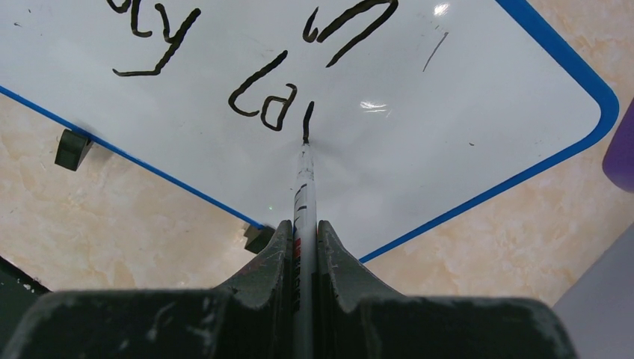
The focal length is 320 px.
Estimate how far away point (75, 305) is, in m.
0.032
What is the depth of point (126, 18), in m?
0.147
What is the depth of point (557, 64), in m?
0.123
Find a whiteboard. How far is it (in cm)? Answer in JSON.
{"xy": [460, 100], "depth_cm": 14.1}
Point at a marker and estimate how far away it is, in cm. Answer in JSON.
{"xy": [304, 209], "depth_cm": 13.5}
